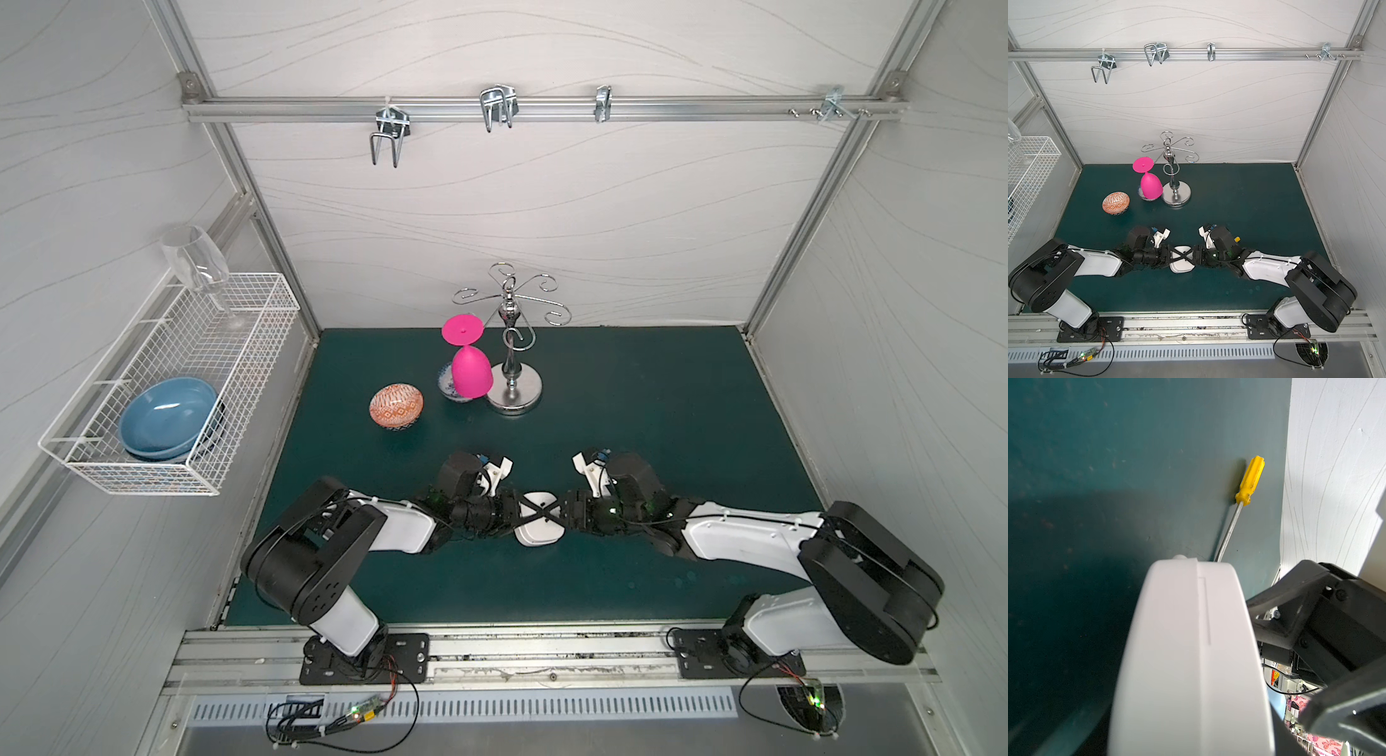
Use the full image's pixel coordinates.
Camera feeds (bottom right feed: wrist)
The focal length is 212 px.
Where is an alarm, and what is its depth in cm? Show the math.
Location: (1193, 656)
Opposite edges: (1123, 656), (1259, 656)
Apparent size = 1259 - 1123 = 136 px
Actual size: about 4.0 cm
Distance from the camera = focal length * actual size / apparent size = 212 * 4.0 / 136 = 6.2 cm
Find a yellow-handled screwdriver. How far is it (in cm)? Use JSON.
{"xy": [1250, 480], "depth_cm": 22.6}
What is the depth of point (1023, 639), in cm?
6.9
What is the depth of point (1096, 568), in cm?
9.0
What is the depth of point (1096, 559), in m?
0.089
